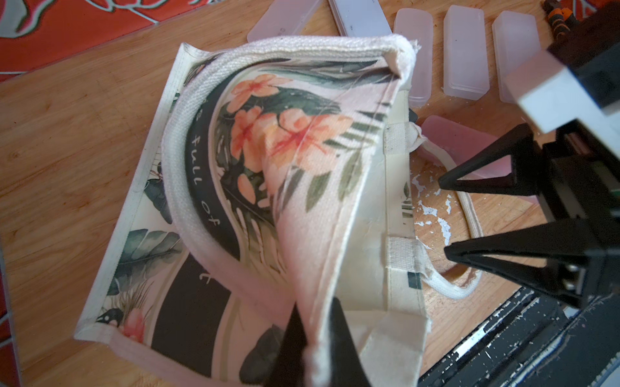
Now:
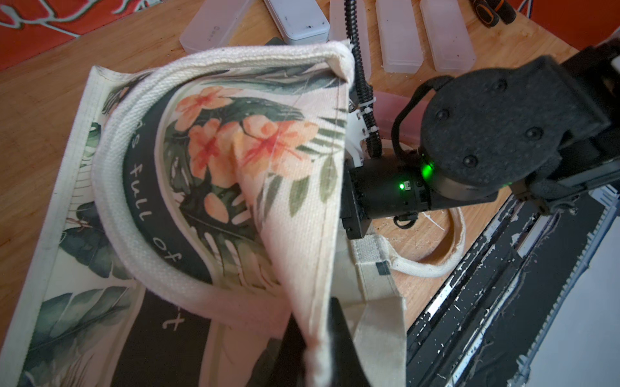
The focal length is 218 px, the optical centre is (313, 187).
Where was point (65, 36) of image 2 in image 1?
[146, 22]
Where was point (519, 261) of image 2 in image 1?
[564, 321]
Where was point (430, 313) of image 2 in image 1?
[458, 354]
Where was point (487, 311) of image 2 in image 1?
[520, 365]
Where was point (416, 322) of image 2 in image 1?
[443, 359]
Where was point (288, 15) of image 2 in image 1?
[354, 25]
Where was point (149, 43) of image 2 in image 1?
[217, 36]
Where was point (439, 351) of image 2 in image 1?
out of view
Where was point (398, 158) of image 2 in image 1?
moved
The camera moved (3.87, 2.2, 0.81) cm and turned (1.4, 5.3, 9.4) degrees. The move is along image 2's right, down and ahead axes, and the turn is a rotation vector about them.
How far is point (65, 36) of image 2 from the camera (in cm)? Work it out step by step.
In image 1: (146, 22)
Lens distortion: small, but non-square pixels can throw off triangulation
Depth ~ 40.8 cm
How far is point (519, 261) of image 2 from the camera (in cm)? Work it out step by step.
In image 1: (564, 321)
Lens distortion: small, but non-square pixels can throw off triangulation
Depth ~ 31.4 cm
